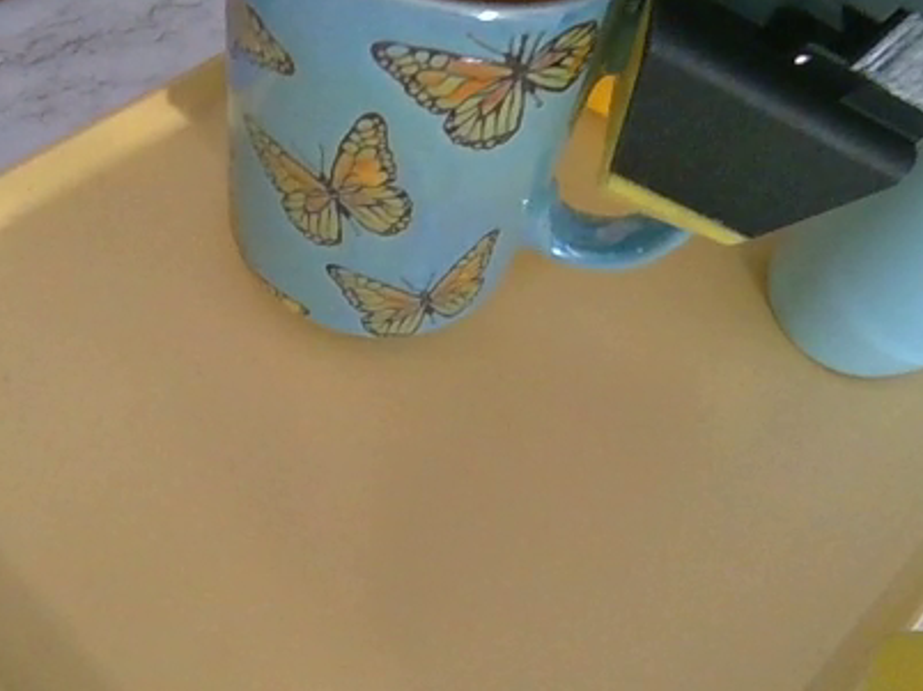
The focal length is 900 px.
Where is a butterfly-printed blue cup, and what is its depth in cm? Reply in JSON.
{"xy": [405, 104], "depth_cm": 17.5}
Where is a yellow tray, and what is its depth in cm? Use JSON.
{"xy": [359, 632], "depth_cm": 23.5}
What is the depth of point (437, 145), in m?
0.185
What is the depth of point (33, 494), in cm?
23.5
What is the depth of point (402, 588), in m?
0.242
